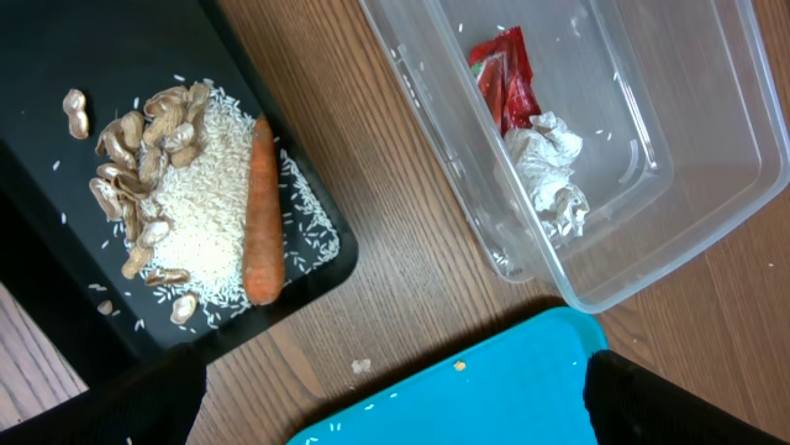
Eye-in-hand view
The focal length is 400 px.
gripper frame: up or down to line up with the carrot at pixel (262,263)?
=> down
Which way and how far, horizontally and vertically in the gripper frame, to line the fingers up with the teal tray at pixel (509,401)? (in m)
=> right by 0.099, down by 0.225
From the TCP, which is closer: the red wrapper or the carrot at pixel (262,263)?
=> carrot
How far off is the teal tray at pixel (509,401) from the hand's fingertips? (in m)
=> 0.304
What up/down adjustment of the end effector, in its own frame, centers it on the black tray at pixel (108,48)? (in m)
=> up by 0.061
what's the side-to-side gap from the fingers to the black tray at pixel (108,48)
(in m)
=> left by 0.185
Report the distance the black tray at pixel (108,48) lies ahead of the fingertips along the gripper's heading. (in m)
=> 0.206
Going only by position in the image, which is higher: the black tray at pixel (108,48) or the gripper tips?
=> the black tray at pixel (108,48)
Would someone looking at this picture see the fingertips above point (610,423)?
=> yes
